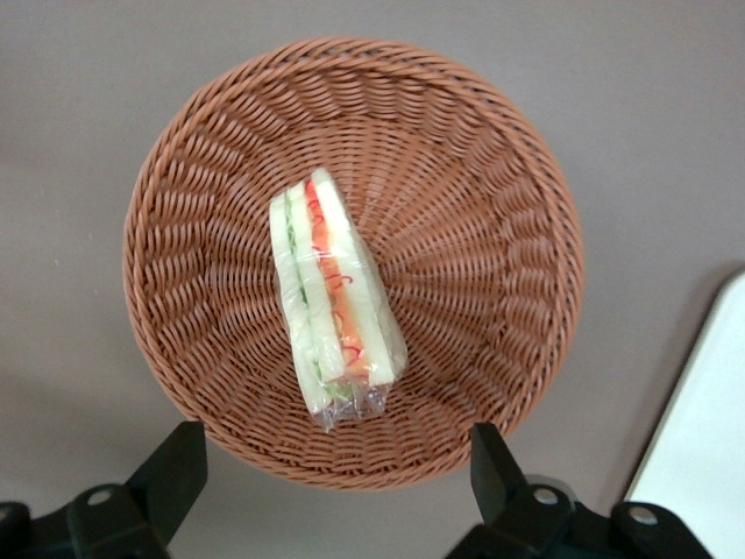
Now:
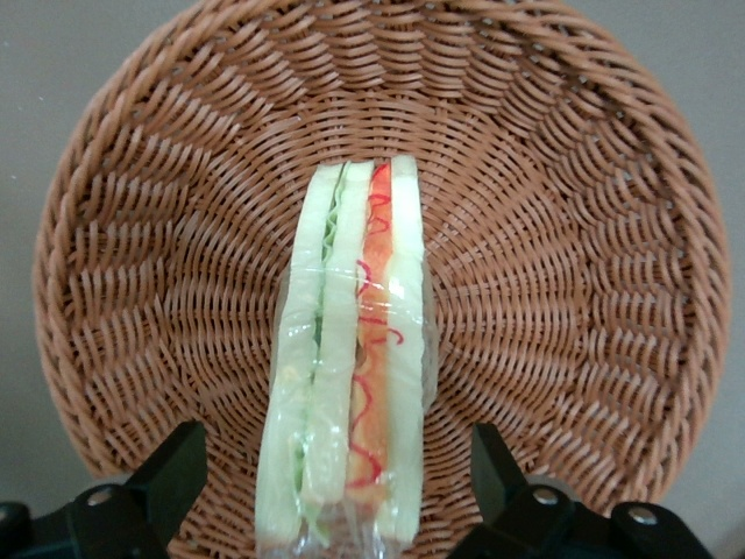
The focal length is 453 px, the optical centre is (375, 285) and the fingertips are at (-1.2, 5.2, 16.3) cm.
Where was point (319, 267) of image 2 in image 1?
[292, 260]
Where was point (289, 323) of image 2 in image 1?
[286, 298]
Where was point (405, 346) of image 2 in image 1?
[355, 282]
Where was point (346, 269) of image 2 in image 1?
[307, 254]
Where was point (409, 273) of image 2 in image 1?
[342, 240]
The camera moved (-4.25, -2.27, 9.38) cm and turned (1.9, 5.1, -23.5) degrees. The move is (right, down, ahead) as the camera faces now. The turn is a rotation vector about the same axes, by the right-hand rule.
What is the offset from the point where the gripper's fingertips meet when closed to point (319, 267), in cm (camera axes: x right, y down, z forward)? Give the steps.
Match in image 1: (292, 260)
Lens distortion: small
With the camera's turn undone = (292, 260) rotated by (-1.9, -5.1, 23.5) degrees = (265, 235)
Disparity in x = 265 - 319 = -54 px
Pixels from centre = 265 - 375 = -110 px
Depth = (focal length * move right - pixels from centre * move ahead) / disparity = (453 * (-4.25) - (-110) * 9.38) / (-54) = (-1925.25 - (-1031.8)) / (-54) = -893.45 / (-54) = 16.5 cm
Right of the camera = (x - centre x) * depth / focal length = (319 - 375) * 16.5 / 453 = -2.0 cm
Down from the camera = (y - centre y) * depth / focal length = (267 - 285) * 16.5 / 453 = -0.7 cm
Offset = (right, down, depth) - fingertips = (-2.0, -0.7, 16.5) - (-1.2, 5.2, 16.3) = (-0.8, -5.9, 0.2) cm
Between the fingers? no
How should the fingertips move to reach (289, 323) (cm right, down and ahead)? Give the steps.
Match in image 1: (286, 298)
Lens distortion: small
With the camera's turn undone = (286, 298) rotated by (-1.9, -5.1, 23.5) degrees = (244, 267)
Disparity in y = 267 - 323 = -56 px
Pixels from centre = 267 - 285 = -18 px
Depth = (focal length * move down - pixels from centre * move ahead) / disparity = (453 * (-2.27) - (-18) * 9.38) / (-56) = (-1028.31 - (-168.84)) / (-56) = -859.47 / (-56) = 15.3 cm
Right of the camera = (x - centre x) * depth / focal length = (289 - 375) * 15.3 / 453 = -2.9 cm
Down from the camera = (y - centre y) * depth / focal length = (323 - 285) * 15.3 / 453 = 1.3 cm
Offset = (right, down, depth) - fingertips = (-2.9, 1.3, 15.3) - (-1.2, 5.2, 16.3) = (-1.7, -3.9, -1.0) cm
Between the fingers? no
